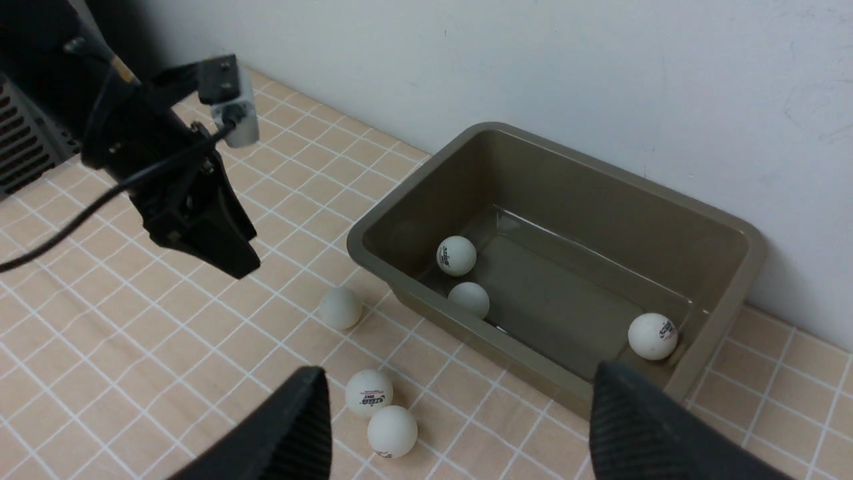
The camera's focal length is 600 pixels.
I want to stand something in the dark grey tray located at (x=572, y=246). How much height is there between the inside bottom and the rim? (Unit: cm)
8.9
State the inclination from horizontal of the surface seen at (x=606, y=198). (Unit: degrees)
81
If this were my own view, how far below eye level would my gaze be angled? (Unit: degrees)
47
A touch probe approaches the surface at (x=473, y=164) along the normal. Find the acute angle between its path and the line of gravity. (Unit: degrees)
78
